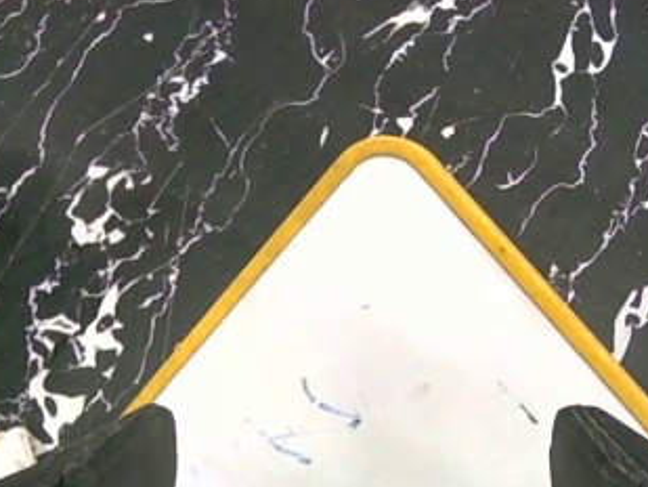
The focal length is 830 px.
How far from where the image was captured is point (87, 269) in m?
0.391

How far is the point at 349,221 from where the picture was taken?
25.4 centimetres

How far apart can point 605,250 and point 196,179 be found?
0.194m

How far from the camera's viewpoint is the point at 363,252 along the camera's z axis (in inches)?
9.95

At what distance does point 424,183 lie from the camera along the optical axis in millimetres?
242

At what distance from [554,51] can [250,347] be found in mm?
232

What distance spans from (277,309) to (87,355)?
144mm

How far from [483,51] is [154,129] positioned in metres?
0.164

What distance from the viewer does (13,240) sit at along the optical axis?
398mm

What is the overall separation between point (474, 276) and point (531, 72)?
7.99 inches

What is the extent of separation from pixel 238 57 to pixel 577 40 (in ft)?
0.551

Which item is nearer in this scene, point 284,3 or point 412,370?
point 412,370

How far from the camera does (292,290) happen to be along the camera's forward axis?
0.266 meters

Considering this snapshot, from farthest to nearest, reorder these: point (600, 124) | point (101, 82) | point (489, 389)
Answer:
point (101, 82) → point (600, 124) → point (489, 389)

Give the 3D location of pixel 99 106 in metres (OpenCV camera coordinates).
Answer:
(-0.107, -0.065, 0.417)

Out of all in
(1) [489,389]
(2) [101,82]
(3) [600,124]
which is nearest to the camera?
(1) [489,389]

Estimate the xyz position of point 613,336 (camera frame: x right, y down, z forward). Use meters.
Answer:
(0.131, 0.042, 0.360)

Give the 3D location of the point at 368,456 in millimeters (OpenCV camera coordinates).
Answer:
(14, 67, 257)

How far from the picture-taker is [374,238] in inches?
9.87

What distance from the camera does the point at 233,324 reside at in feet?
0.913

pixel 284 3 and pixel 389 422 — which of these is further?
pixel 284 3

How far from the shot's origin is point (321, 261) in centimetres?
26.0

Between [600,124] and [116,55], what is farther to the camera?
[116,55]
